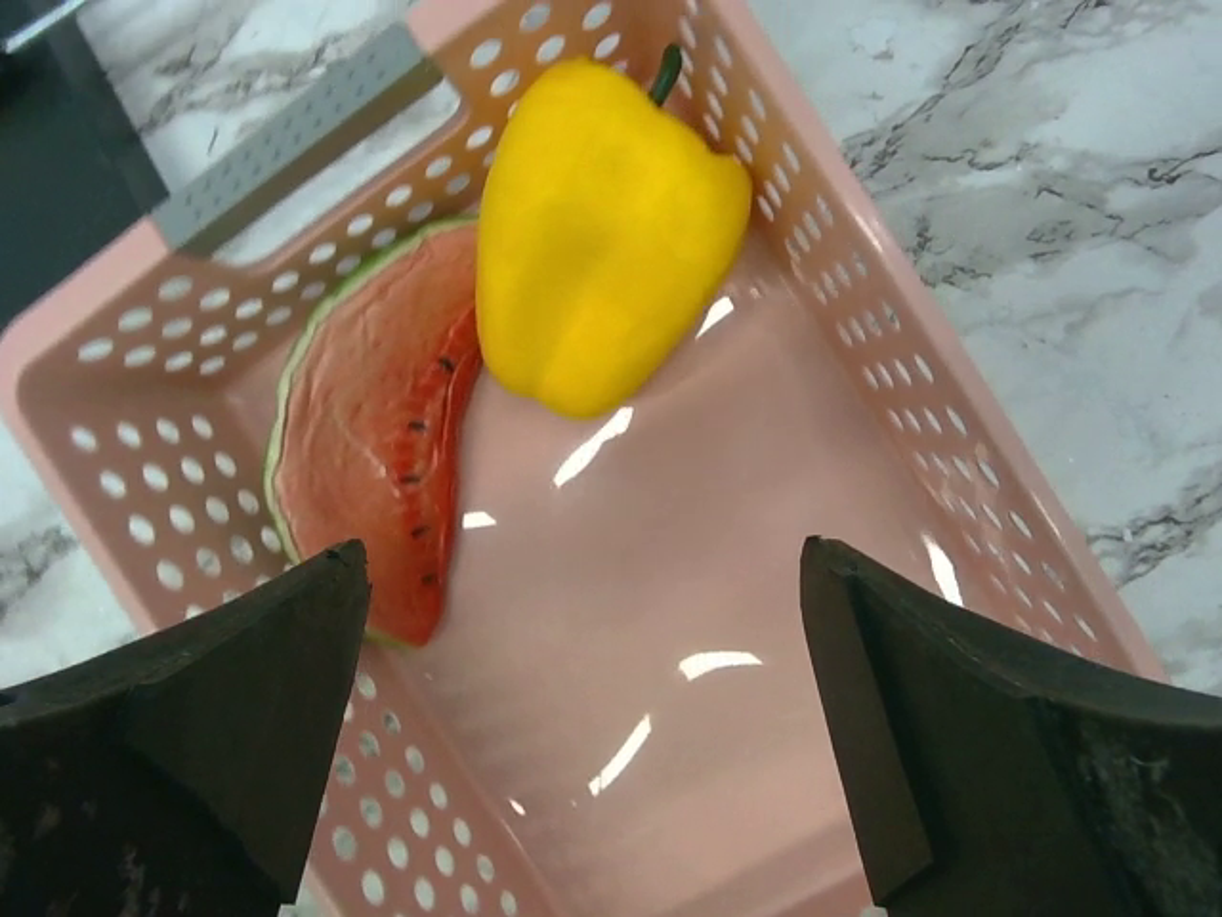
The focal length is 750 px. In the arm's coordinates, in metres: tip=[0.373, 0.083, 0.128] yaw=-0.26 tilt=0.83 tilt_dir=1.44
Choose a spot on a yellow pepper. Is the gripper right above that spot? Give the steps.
Yellow pepper: pixel (613, 218)
Spot straight below the gripper: (644, 505)
Gap right in the picture: about 0.001 m
Gap up in the picture: about 0.078 m
Picture right, in the arm's axes = (cos(yaw), sin(yaw)) = (cos(-0.26), sin(-0.26)) = (0.966, -0.257)
Picture up, in the arm's axes = (-sin(yaw), cos(yaw)) = (0.257, 0.966)
Move = gap right * picture right + gap up * picture up = 0.001 * (0.966, -0.257) + 0.078 * (0.257, 0.966) = (0.021, 0.075) m
Target = tip + move = (0.373, 0.083) + (0.021, 0.075) = (0.394, 0.158) m
Length of the move = sqrt(0.021^2 + 0.075^2) = 0.078 m
Lined up (within 0.02 m)? 0.078 >= 0.02, so no
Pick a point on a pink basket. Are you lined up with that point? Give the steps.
Pink basket: pixel (600, 746)
Spot straight below the gripper: (644, 505)
Gap right in the picture: about -0.017 m
Gap up in the picture: about -0.086 m
Picture right, in the arm's axes = (cos(yaw), sin(yaw)) = (cos(-0.26), sin(-0.26)) = (0.966, -0.257)
Picture up, in the arm's axes = (-sin(yaw), cos(yaw)) = (0.257, 0.966)
Move = gap right * picture right + gap up * picture up = -0.017 * (0.966, -0.257) + (-0.086) * (0.257, 0.966) = (-0.039, -0.079) m
Target = tip + move = (0.373, 0.083) + (-0.039, -0.079) = (0.334, 0.004) m
Length of the move = sqrt((-0.039)^2 + (-0.079)^2) = 0.088 m
Lined up (within 0.02 m)? 0.088 >= 0.02, so no
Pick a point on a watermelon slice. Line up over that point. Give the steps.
Watermelon slice: pixel (384, 363)
Spot straight below the gripper: (644, 505)
Gap right in the picture: about -0.078 m
Gap up in the picture: about 0.048 m
Picture right, in the arm's axes = (cos(yaw), sin(yaw)) = (cos(-0.26), sin(-0.26)) = (0.966, -0.257)
Picture up, in the arm's axes = (-sin(yaw), cos(yaw)) = (0.257, 0.966)
Move = gap right * picture right + gap up * picture up = -0.078 * (0.966, -0.257) + 0.048 * (0.257, 0.966) = (-0.063, 0.066) m
Target = tip + move = (0.373, 0.083) + (-0.063, 0.066) = (0.310, 0.149) m
Length of the move = sqrt((-0.063)^2 + 0.066^2) = 0.091 m
Lined up before the move (within 0.02 m)? 0.091 >= 0.02, so no
